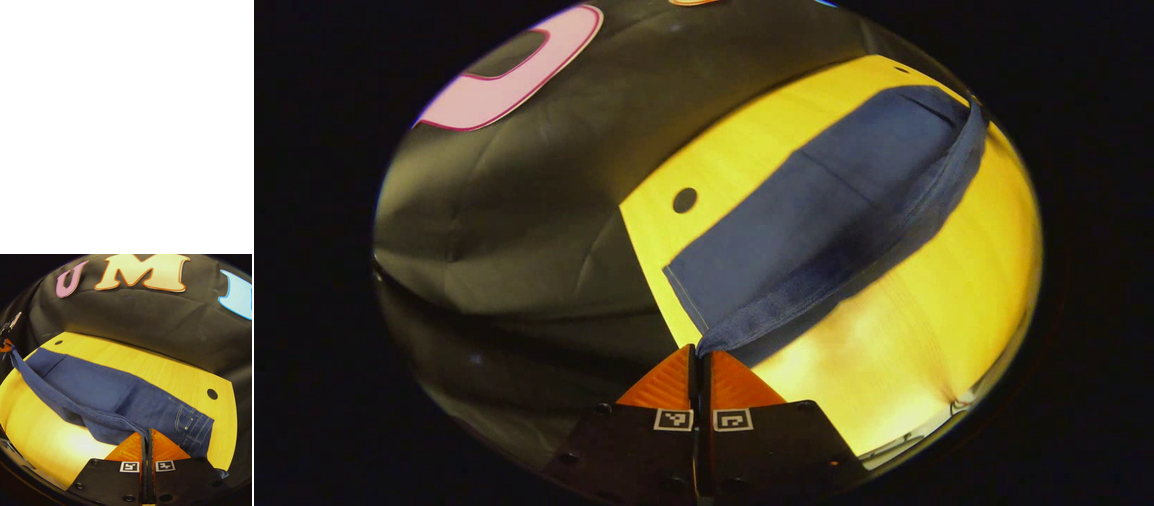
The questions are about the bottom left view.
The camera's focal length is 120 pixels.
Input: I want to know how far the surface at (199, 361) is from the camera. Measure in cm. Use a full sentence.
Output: The distance from the camera to the surface at (199, 361) is 39.1 cm.
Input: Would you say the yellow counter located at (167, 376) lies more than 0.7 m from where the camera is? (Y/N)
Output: N
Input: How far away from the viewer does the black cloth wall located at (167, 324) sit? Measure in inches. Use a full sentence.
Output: Looking through the camera, the black cloth wall located at (167, 324) is about 13.2 in away.
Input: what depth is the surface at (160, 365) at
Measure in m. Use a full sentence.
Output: Measured from the camera, the surface at (160, 365) is 0.449 m away.
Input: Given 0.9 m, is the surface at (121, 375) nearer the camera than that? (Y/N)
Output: Y
